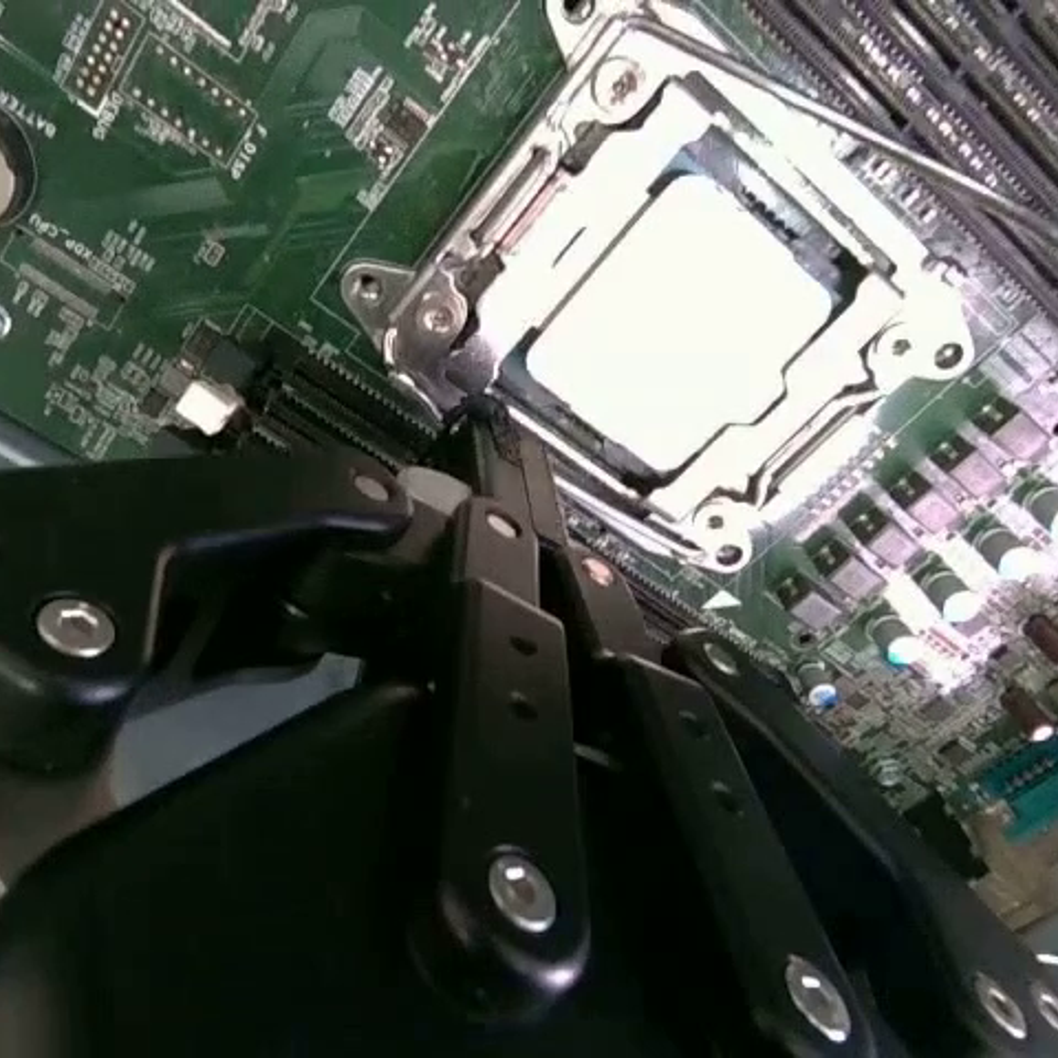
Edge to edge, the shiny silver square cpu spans 44 millimetres.
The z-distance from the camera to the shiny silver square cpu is 154 millimetres.
